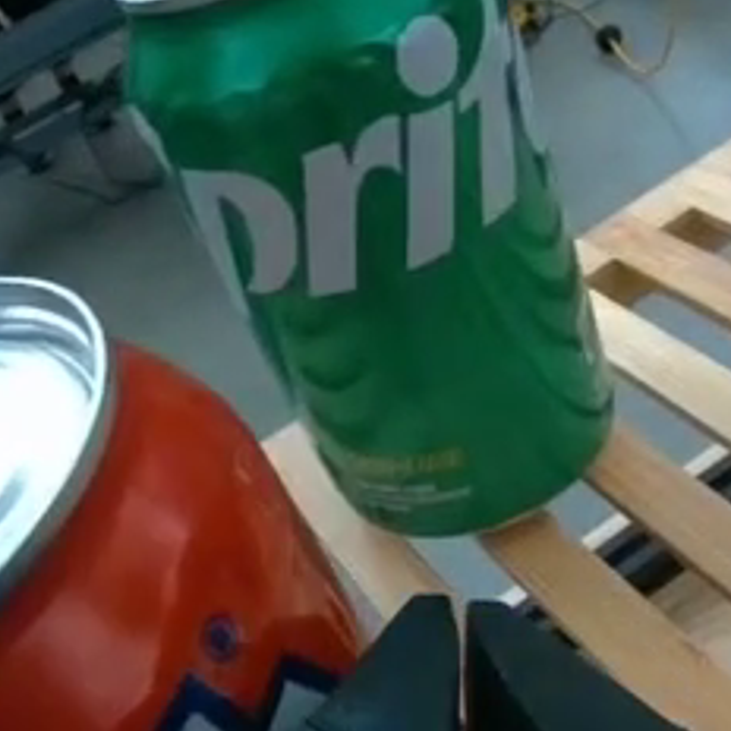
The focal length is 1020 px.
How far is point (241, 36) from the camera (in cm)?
14.6
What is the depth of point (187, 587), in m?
0.108
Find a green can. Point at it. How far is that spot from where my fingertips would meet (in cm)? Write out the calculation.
Where the fingertips would meet: at (459, 641), depth ≈ 11.0 cm
Green can: at (326, 70), depth ≈ 14.6 cm
Ahead = object depth − fingertip depth = 14.6 − 11.0 = 3.6 cm
Right of the fingertips ≈ -1.6 cm
Down from the fingertips ≈ -7.5 cm
Total distance = √(ahead² + right² + down²) = √(3.6² + (-1.6)² + (-7.5)²) = 8.5 cm
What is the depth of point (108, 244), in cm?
262.3
